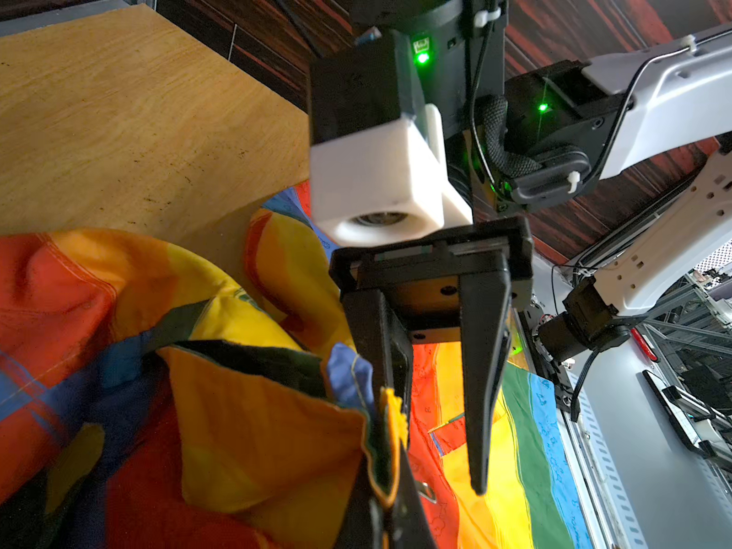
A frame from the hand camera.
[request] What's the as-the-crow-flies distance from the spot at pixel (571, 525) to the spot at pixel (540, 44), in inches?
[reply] approx. 24.6 in
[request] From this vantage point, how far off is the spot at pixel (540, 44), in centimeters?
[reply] approx. 48.4 cm
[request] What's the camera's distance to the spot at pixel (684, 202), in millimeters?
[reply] approx. 325 mm
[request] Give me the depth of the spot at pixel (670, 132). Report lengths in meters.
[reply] approx. 0.201 m
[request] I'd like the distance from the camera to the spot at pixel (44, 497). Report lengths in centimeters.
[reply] approx. 14.4 cm
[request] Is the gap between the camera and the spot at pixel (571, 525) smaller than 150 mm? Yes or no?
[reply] no
